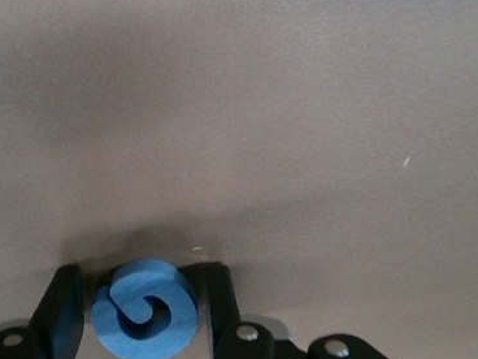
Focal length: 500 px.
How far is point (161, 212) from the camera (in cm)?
15.0
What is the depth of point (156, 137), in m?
0.144
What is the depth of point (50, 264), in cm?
15.3
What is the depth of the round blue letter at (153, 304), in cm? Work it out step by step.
Physical size: about 3.2 cm
Edge pixels: (108, 350), (184, 275)
Size in the image = sqrt((184 - 108)^2 + (350 - 275)^2) = 107 px
Depth = focal length * physical size / size in the image = 500 * 3.2 / 107 = 15.0 cm
